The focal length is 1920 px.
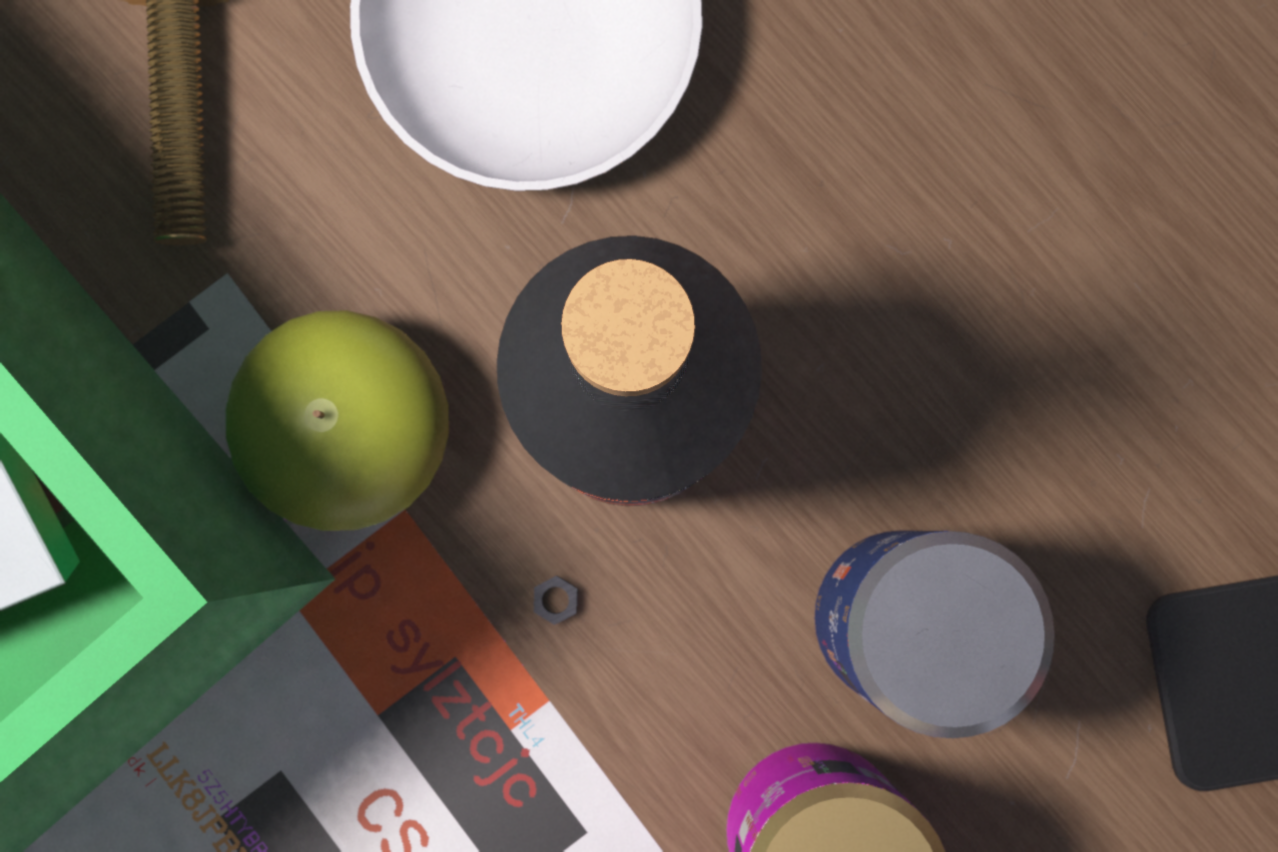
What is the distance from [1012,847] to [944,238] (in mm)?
233

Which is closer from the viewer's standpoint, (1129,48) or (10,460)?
(10,460)

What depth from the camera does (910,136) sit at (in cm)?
74.0

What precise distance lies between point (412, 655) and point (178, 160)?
0.672ft

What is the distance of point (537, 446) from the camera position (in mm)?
540

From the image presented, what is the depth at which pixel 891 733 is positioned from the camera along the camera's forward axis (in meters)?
0.73

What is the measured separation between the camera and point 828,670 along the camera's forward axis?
0.73m

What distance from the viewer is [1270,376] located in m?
0.74

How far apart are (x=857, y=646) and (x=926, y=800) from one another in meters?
0.14

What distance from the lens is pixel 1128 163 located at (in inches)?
29.13

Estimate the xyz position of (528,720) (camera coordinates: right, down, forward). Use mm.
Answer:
(-42, 112, 728)

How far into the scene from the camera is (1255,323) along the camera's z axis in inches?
29.01

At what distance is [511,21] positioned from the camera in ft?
2.42

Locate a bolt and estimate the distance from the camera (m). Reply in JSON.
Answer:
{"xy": [176, 119], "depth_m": 0.709}

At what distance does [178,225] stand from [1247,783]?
45.0 cm

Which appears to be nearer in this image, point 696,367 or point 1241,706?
point 696,367

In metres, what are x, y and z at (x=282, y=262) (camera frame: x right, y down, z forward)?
(-0.137, -0.063, 0.737)

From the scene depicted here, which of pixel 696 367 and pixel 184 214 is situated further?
pixel 184 214

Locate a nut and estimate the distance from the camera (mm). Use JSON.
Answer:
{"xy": [544, 611], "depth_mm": 722}
